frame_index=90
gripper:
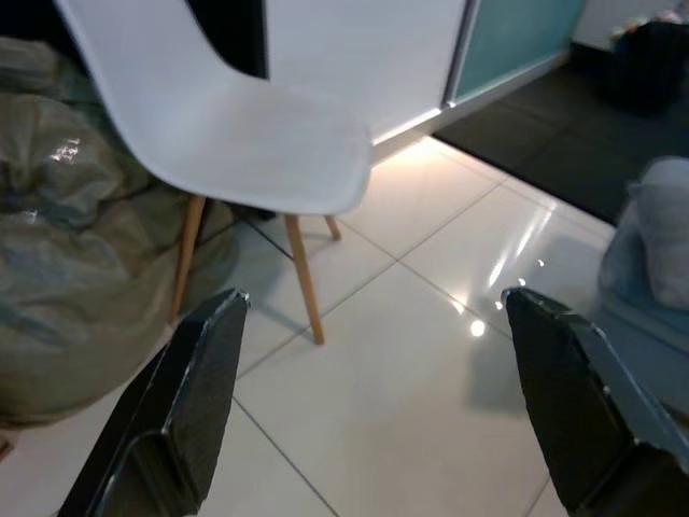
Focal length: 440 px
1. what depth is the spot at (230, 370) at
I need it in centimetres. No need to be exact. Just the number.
10
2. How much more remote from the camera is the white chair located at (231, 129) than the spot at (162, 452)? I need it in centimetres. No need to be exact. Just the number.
81
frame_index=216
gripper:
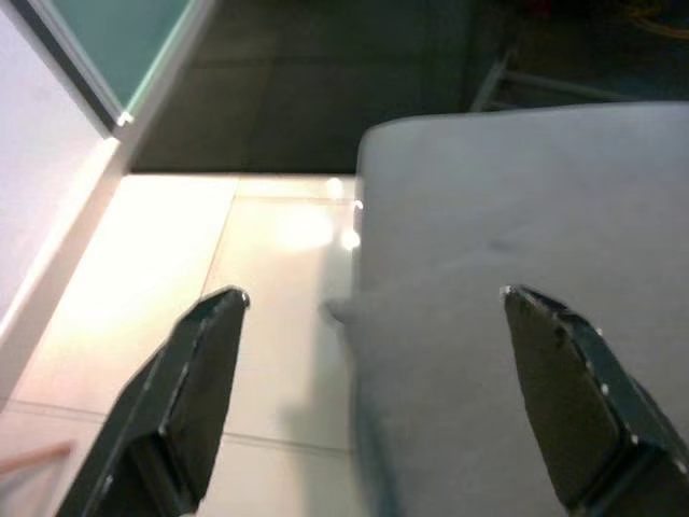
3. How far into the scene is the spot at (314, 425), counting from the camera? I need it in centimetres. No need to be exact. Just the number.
79
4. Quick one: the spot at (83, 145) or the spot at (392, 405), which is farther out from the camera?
spot at (83, 145)
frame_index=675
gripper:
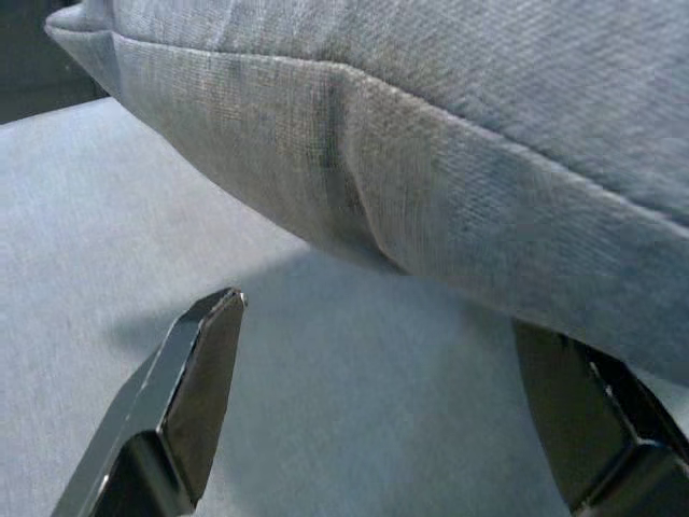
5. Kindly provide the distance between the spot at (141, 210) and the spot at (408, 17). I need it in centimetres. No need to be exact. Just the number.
35
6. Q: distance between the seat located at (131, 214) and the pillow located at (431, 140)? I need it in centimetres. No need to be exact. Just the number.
35
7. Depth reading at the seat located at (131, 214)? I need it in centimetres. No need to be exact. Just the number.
37
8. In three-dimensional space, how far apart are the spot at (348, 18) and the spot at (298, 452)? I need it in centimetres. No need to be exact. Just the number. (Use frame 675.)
23
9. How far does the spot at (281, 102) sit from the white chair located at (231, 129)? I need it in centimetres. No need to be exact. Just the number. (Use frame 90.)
13
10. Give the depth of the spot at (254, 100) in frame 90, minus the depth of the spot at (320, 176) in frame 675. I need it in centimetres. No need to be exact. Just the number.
84
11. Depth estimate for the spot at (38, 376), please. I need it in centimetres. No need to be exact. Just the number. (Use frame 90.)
74
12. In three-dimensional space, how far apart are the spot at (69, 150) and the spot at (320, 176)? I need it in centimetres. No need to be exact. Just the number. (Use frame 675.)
41
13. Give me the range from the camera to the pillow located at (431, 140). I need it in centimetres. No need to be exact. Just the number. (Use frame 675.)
7
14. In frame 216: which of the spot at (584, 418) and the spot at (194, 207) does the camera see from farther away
spot at (194, 207)
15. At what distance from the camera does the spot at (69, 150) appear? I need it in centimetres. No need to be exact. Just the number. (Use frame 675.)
42
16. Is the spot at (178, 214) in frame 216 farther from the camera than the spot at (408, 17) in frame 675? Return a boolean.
true
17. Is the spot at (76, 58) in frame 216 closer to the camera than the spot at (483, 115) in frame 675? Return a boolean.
false
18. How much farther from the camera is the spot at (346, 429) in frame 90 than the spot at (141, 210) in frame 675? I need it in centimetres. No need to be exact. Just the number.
52
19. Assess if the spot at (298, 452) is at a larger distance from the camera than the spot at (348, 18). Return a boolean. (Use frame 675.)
true
